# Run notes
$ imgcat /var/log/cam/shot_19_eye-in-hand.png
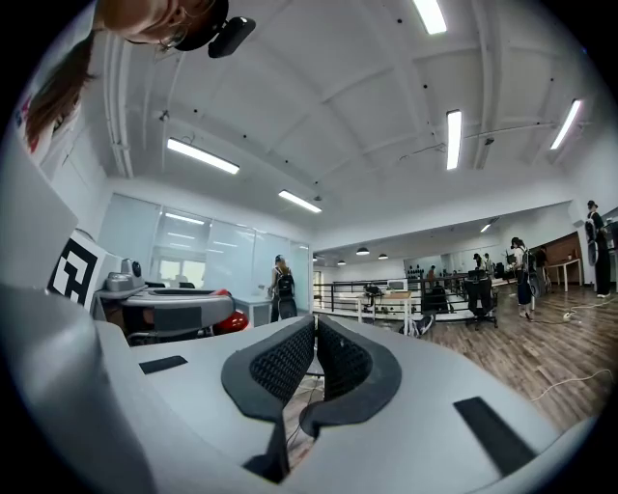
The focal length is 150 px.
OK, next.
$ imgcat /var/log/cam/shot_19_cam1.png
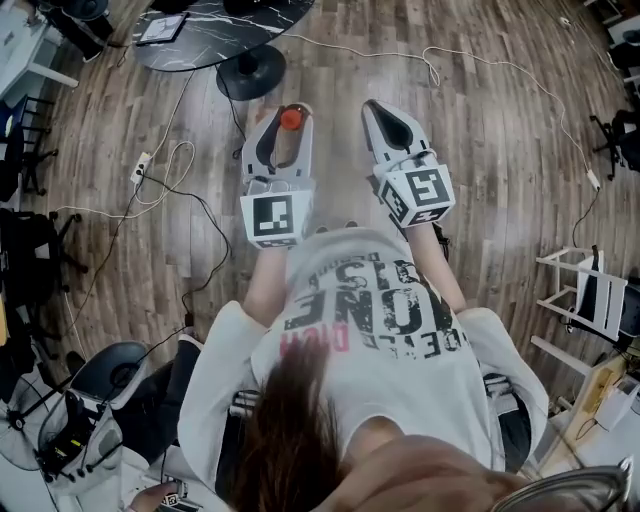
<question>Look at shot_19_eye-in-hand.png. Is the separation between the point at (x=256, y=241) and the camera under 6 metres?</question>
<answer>yes</answer>
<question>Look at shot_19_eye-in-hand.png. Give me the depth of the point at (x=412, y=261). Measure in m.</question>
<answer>approx. 5.84 metres</answer>
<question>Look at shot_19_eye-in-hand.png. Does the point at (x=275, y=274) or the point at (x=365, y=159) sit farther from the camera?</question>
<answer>the point at (x=365, y=159)</answer>
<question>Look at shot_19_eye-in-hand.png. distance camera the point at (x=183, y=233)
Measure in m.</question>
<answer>approx. 2.36 metres</answer>
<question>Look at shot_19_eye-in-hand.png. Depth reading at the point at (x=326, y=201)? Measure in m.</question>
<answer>approx. 4.53 metres</answer>
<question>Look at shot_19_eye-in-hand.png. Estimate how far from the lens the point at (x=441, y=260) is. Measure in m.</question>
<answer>approx. 5.03 metres</answer>
